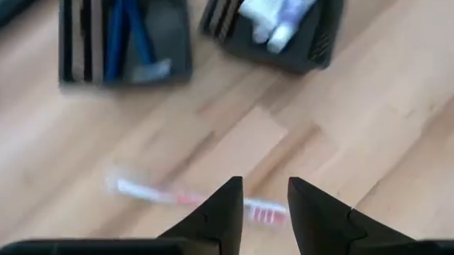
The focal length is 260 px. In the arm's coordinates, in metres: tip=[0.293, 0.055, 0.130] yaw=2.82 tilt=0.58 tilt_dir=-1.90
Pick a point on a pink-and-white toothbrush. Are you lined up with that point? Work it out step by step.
Pink-and-white toothbrush: at (185, 198)
Spot straight below the gripper: (254, 199)
Offset right in the picture ≈ -0.065 m
Offset up in the picture ≈ 0.000 m
Picture right, in the arm's axes = (cos(yaw), sin(yaw)) = (cos(2.82), sin(2.82)) = (-0.949, 0.316)
Picture up, in the arm's axes = (-sin(yaw), cos(yaw)) = (-0.316, -0.949)
Move = offset right × picture right + offset up × picture up = -0.065 × (-0.949, 0.316) + 0.000 × (-0.316, -0.949) = (0.062, -0.021) m
Goal = tip + move = (0.293, 0.055) + (0.062, -0.021) = (0.355, 0.034) m
Length of the move = √(0.062² + (-0.021)²) = 0.065 m
Lined up (within 0.02 m)? 0.065 ≥ 0.02, so no
